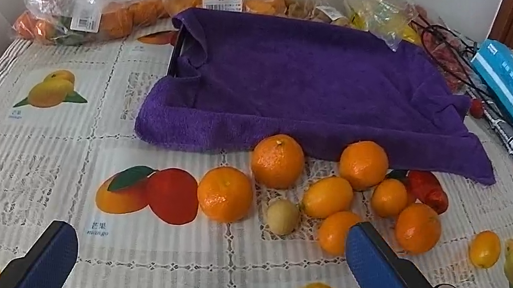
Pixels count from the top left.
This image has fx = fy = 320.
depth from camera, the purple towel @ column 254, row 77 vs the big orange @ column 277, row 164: farther
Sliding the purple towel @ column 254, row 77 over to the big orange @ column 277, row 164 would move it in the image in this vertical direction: down.
